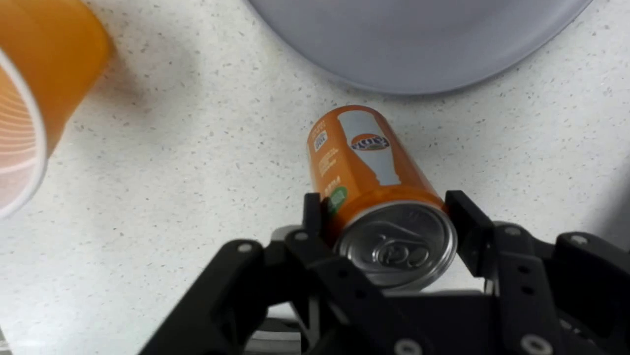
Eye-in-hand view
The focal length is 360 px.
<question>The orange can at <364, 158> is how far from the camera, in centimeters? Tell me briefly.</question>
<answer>Roughly 16.6 cm.</answer>
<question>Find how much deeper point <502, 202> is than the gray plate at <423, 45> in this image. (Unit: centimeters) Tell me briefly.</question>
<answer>by 9.2 cm</answer>
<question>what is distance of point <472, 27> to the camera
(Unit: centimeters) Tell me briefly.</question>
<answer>Looks like 23.9 cm.</answer>
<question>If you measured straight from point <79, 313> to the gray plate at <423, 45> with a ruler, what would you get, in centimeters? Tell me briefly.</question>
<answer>About 36.2 cm apart.</answer>
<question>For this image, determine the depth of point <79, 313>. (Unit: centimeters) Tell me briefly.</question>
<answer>32.0 cm from the camera.</answer>
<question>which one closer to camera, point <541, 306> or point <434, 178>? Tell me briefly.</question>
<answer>Point <541, 306>.</answer>
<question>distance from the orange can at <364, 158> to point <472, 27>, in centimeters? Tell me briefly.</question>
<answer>Best guess: 14.2 cm.</answer>
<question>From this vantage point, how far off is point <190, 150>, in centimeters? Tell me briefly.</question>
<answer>The camera is 25.8 cm from point <190, 150>.</answer>
